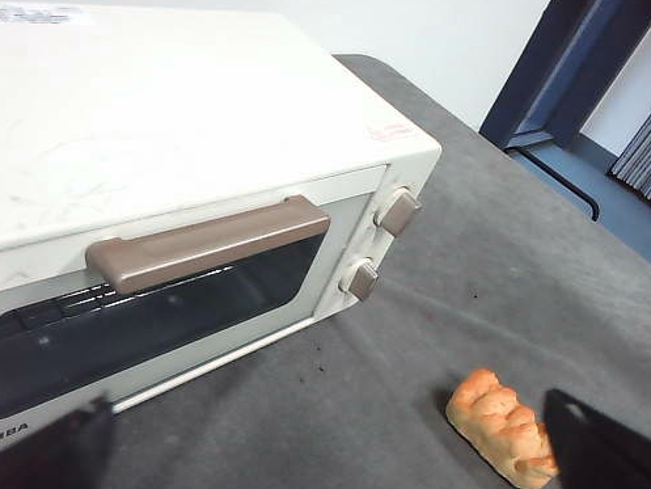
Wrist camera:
depth reading for the spot at pixel (204, 101) - 373 mm
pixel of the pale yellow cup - Can't see any pale yellow cup
bread position in the image - (501, 428)
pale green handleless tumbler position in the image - Not in view
